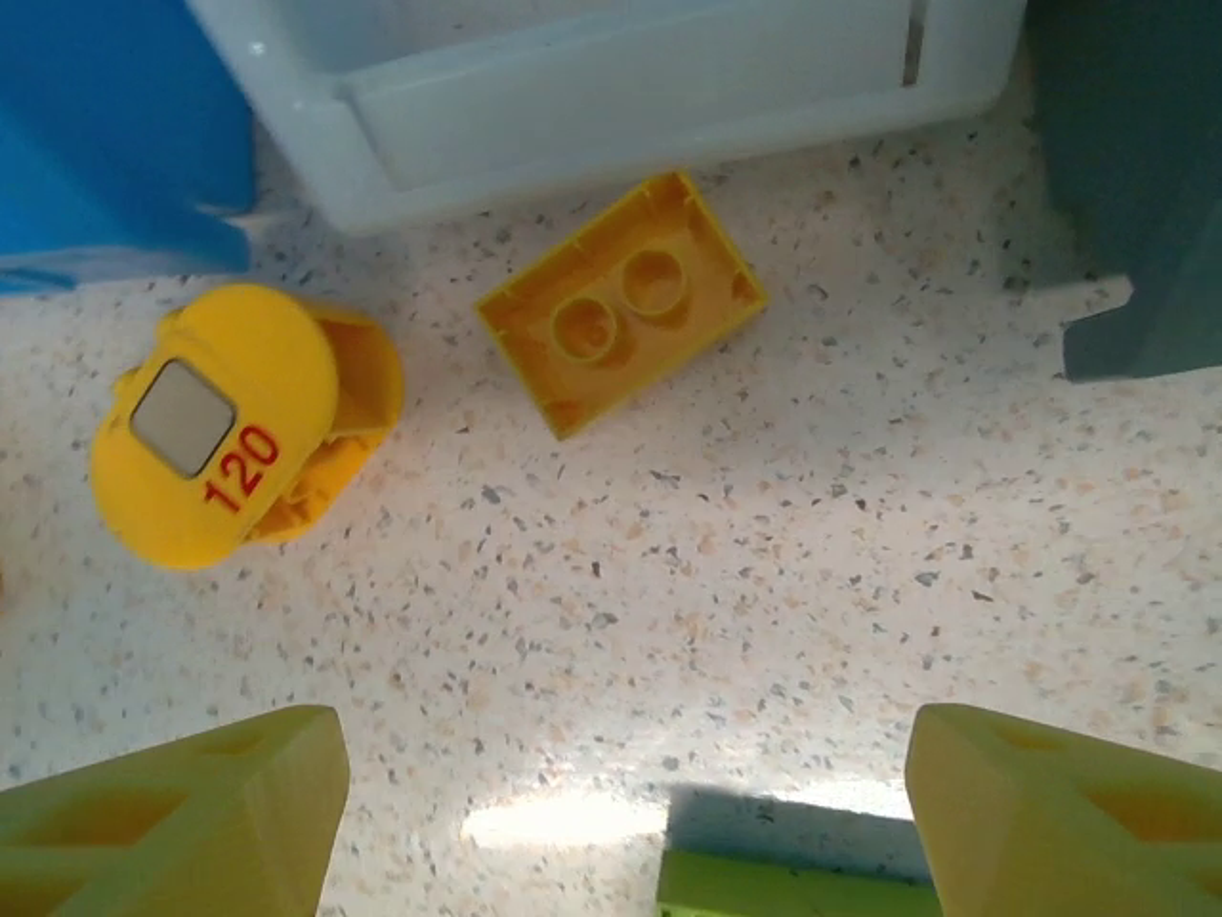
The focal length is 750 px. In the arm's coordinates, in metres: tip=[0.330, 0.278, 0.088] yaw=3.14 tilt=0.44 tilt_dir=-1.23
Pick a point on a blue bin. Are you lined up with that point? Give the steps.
Blue bin: pixel (96, 134)
Going straight down, the gripper lands at: (675, 603)
Error right in the picture ≈ -0.085 m
Error up in the picture ≈ 0.086 m
Picture right, in the arm's axes = (cos(yaw), sin(yaw)) = (cos(3.14), sin(3.14)) = (-1.000, 0.002)
Picture up, in the arm's axes = (-sin(yaw), cos(yaw)) = (-0.002, -1.000)
Move = error right * picture right + error up * picture up = -0.085 * (-1.000, 0.002) + 0.086 * (-0.002, -1.000) = (0.085, -0.086) m
Target = tip + move = (0.330, 0.278) + (0.085, -0.086) = (0.415, 0.192) m
Distance to move = sqrt(0.085^2 + (-0.086)^2) = 0.121 m
Lined up (within 0.02 m)? 0.121 >= 0.02, so no
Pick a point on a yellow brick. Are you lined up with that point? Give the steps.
Yellow brick: pixel (621, 302)
Going straight down, the gripper lands at: (675, 603)
Error right in the picture ≈ -0.008 m
Error up in the picture ≈ 0.063 m
Picture right, in the arm's axes = (cos(yaw), sin(yaw)) = (cos(3.14), sin(3.14)) = (-1.000, 0.002)
Picture up, in the arm's axes = (-sin(yaw), cos(yaw)) = (-0.002, -1.000)
Move = error right * picture right + error up * picture up = -0.008 * (-1.000, 0.002) + 0.063 * (-0.002, -1.000) = (0.008, -0.063) m
Target = tip + move = (0.330, 0.278) + (0.008, -0.063) = (0.338, 0.215) m
Distance to move = sqrt(0.008^2 + (-0.063)^2) = 0.064 m
Lined up (within 0.02 m)? 0.064 >= 0.02, so no
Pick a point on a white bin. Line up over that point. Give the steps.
White bin: pixel (631, 96)
Going straight down, the gripper lands at: (675, 603)
Error right in the picture ≈ -0.003 m
Error up in the picture ≈ 0.094 m
Picture right, in the arm's axes = (cos(yaw), sin(yaw)) = (cos(3.14), sin(3.14)) = (-1.000, 0.002)
Picture up, in the arm's axes = (-sin(yaw), cos(yaw)) = (-0.002, -1.000)
Move = error right * picture right + error up * picture up = -0.003 * (-1.000, 0.002) + 0.094 * (-0.002, -1.000) = (0.003, -0.094) m
Target = tip + move = (0.330, 0.278) + (0.003, -0.094) = (0.333, 0.184) m
Distance to move = sqrt(0.003^2 + (-0.094)^2) = 0.094 m
Already lined up (within 0.02 m)? 0.094 >= 0.02, so no
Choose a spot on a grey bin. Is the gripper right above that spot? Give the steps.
Grey bin: pixel (1146, 191)
Going straight down, the gripper lands at: (675, 603)
Error right in the picture ≈ 0.072 m
Error up in the picture ≈ 0.072 m
Picture right, in the arm's axes = (cos(yaw), sin(yaw)) = (cos(3.14), sin(3.14)) = (-1.000, 0.002)
Picture up, in the arm's axes = (-sin(yaw), cos(yaw)) = (-0.002, -1.000)
Move = error right * picture right + error up * picture up = 0.072 * (-1.000, 0.002) + 0.072 * (-0.002, -1.000) = (-0.072, -0.072) m
Target = tip + move = (0.330, 0.278) + (-0.072, -0.072) = (0.258, 0.206) m
Distance to move = sqrt((-0.072)^2 + (-0.072)^2) = 0.102 m
Lined up (within 0.02 m)? 0.102 >= 0.02, so no
